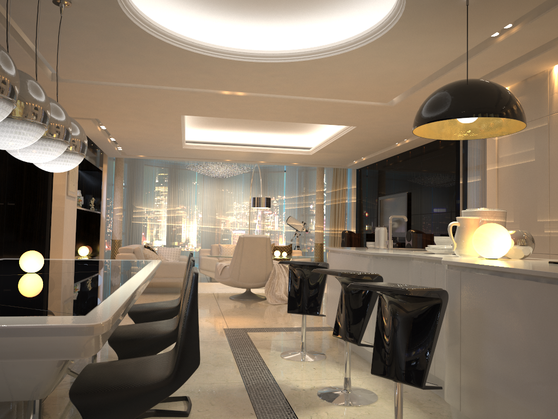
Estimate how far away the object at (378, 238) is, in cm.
459.5
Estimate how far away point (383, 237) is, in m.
4.455
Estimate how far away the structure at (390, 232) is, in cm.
439.0
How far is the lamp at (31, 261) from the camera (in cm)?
274.0
